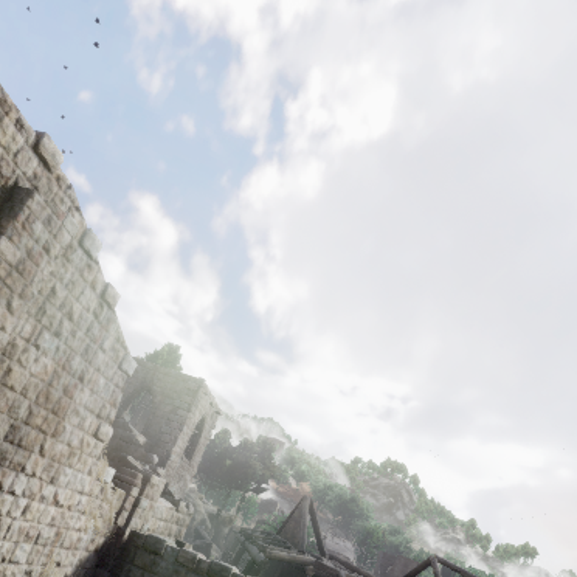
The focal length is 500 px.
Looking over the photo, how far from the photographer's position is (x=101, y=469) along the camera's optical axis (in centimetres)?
1284

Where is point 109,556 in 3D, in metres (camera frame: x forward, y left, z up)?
(13.84, 5.49, -8.18)

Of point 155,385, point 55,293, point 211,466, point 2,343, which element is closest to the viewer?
point 2,343

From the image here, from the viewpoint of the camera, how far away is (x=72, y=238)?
394 inches

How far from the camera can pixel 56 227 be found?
9562 millimetres

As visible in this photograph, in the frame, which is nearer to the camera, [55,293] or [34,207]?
[34,207]

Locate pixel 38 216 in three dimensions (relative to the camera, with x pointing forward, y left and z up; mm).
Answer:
(9097, 4551, 1228)

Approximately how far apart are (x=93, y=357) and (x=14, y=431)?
2.63 metres

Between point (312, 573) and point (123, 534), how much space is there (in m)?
12.4

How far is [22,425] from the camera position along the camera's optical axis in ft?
32.7

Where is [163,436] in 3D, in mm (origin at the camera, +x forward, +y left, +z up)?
(26986, 7167, -8533)

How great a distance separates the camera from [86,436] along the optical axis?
12.1 meters

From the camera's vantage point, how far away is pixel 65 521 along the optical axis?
38.9 feet

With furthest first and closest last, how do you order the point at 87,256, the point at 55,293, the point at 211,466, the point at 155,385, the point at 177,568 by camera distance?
the point at 211,466 → the point at 155,385 → the point at 177,568 → the point at 87,256 → the point at 55,293

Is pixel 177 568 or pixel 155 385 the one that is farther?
pixel 155 385

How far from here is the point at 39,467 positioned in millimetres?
10647

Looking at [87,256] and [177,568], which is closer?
[87,256]

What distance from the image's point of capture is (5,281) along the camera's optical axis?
8.59 metres

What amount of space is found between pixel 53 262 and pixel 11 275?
1002 millimetres

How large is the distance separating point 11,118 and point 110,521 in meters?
11.0

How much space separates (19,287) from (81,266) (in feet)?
7.01

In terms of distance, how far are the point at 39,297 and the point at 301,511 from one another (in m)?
24.4

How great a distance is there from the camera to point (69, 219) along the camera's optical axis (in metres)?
9.83
